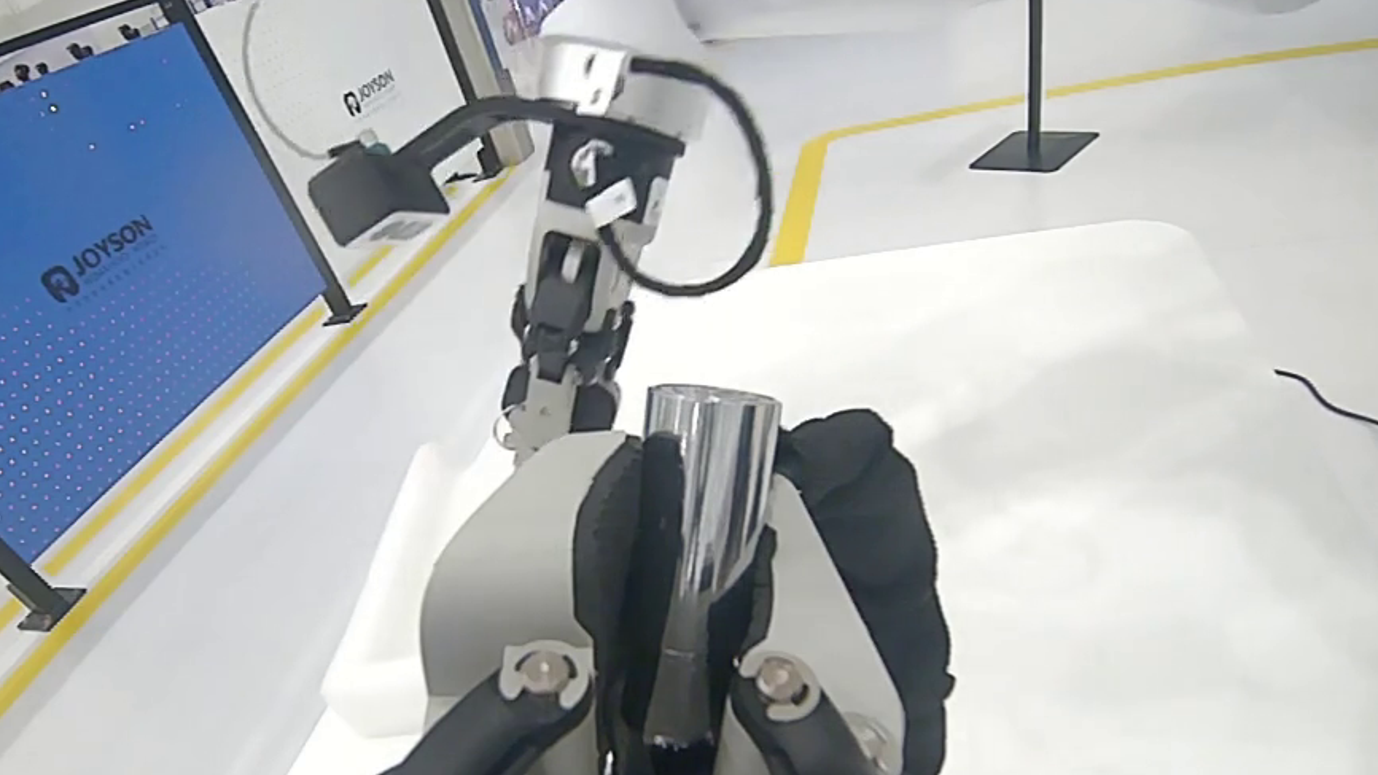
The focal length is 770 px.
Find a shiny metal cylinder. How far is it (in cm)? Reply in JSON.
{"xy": [707, 449], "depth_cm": 10.3}
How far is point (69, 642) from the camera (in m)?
1.81
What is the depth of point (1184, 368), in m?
0.51
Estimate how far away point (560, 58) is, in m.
0.30
